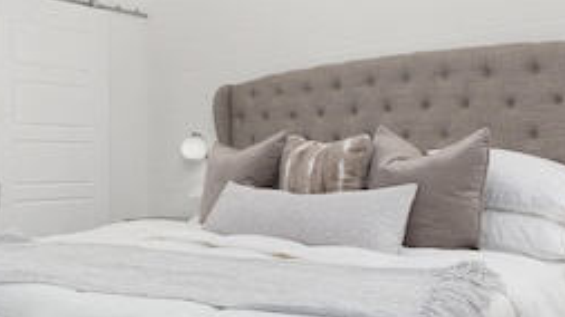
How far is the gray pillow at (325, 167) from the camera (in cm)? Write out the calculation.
Endpoints: (279, 166), (370, 163)
Physical size ~ 35.9 cm
Size in the image = sqrt((370 - 279)**2 + (166 - 163)**2) = 91 px
Focal length ~ 690 px
Depth = focal length * physical size / size in the image = 690 * 35.9 / 91 = 272.2 cm
